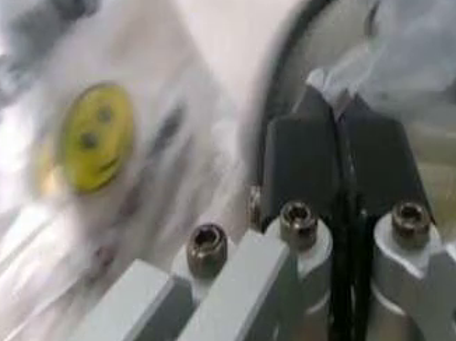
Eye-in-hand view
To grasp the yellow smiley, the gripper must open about 2.7 inches.
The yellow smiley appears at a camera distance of 16.7 inches.
